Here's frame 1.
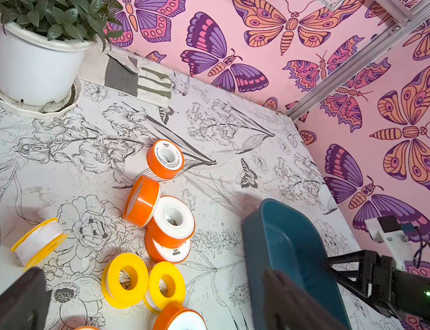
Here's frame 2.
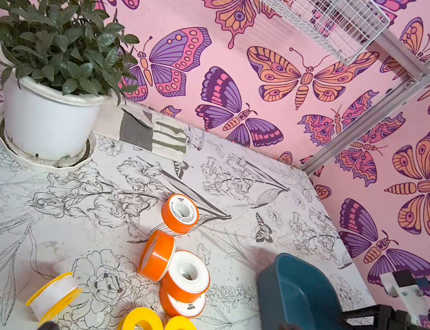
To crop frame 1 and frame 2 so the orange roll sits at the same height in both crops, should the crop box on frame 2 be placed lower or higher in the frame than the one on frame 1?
lower
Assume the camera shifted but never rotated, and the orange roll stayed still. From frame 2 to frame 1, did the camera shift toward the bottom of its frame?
yes
